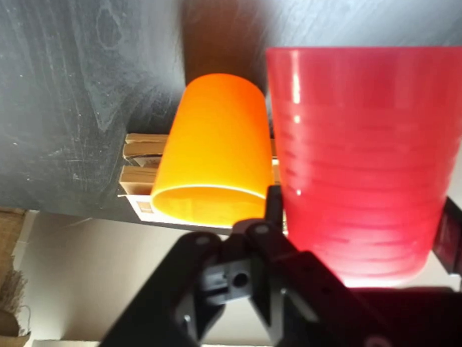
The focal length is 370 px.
how far away is the red cup at column 373, row 103 from the orange cup at column 213, row 180
5 inches

What's the z-distance of the orange cup at column 213, row 180 from the camera?
8 inches

Report the longest visible dimension of the orange cup at column 213, row 180.
4 inches

please estimate depth for the red cup at column 373, row 103
4 inches

